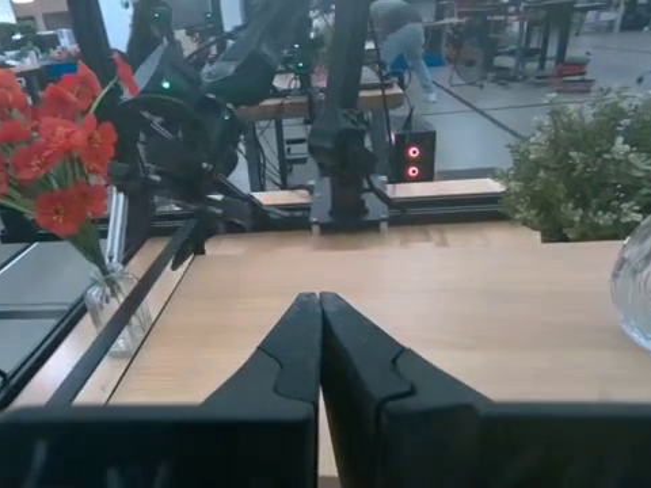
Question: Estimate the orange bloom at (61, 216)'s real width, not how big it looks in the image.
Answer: 3.7 centimetres

